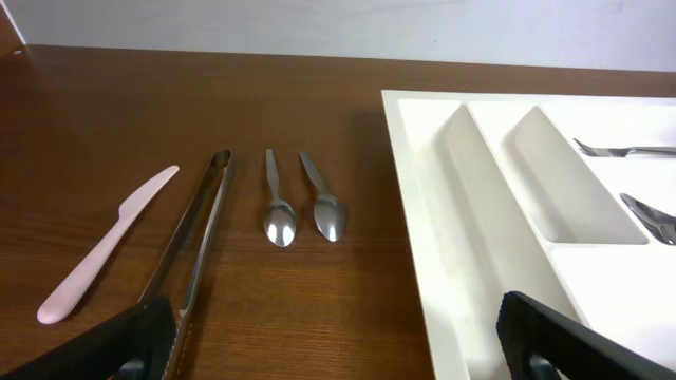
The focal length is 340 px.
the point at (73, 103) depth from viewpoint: 0.442 m.
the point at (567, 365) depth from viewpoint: 0.069 m.
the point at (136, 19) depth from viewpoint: 0.547 m.
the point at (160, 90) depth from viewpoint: 0.475 m.
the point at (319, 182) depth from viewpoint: 0.343 m.
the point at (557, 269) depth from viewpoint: 0.220 m.
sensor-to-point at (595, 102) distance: 0.386 m.
